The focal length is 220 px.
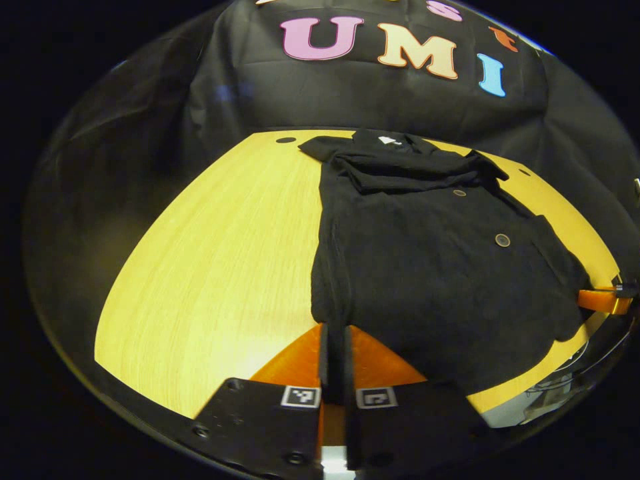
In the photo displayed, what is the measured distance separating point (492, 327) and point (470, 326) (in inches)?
0.97

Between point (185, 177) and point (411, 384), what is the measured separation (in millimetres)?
883

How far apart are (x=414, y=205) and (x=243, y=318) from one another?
23.7 centimetres

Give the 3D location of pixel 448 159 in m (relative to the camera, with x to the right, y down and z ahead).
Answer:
(0.225, -0.166, 0.301)

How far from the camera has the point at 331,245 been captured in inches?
7.87

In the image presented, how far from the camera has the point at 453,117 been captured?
612mm

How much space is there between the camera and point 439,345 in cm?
11.8

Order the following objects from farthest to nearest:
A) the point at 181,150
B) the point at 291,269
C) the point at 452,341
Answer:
the point at 181,150, the point at 291,269, the point at 452,341

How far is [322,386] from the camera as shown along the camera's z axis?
68 millimetres

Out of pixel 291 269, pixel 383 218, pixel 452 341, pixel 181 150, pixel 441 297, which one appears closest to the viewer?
pixel 452 341

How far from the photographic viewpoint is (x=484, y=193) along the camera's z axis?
27.0 centimetres

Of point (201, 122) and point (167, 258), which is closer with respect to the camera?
point (167, 258)

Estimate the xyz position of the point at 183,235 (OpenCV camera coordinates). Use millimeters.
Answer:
(-174, -7, 229)

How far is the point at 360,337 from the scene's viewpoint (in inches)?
4.43

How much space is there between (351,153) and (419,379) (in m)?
0.34

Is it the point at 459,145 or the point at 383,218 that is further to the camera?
the point at 459,145

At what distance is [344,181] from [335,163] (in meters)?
0.05

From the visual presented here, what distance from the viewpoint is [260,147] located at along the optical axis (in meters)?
0.48

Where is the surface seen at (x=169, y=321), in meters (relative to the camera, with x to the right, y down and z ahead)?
(-0.138, 0.081, 0.141)

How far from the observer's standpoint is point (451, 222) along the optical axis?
21.7 centimetres

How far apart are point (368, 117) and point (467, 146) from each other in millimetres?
478

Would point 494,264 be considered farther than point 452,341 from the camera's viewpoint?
Yes

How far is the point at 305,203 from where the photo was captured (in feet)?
0.89
